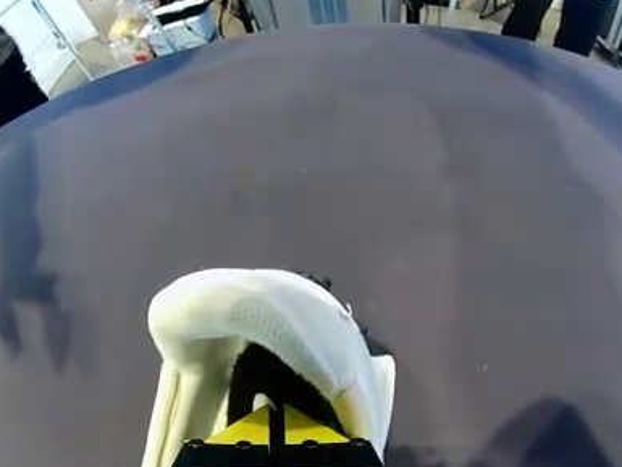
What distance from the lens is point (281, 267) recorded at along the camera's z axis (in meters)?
0.198

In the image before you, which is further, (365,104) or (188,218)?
(365,104)

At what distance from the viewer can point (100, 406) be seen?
0.167m

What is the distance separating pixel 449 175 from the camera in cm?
21.7

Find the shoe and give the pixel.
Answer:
(247, 319)

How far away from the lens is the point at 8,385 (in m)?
0.177

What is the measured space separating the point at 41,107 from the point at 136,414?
49.3cm

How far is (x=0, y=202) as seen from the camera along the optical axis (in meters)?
0.289

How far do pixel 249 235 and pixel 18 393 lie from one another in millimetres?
230

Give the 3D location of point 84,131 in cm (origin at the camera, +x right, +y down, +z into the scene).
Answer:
(-24.7, -12.3, 31.0)

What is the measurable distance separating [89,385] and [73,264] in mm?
101

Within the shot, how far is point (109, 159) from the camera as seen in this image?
275mm

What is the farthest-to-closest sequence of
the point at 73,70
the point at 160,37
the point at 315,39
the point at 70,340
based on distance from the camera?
the point at 73,70 > the point at 160,37 > the point at 315,39 > the point at 70,340

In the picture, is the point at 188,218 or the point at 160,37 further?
the point at 160,37

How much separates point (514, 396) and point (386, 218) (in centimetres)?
12.9

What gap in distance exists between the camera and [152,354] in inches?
7.13

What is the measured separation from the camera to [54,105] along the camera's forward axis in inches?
14.57

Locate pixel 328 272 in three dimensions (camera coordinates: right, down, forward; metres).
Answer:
(0.010, 0.022, 0.194)
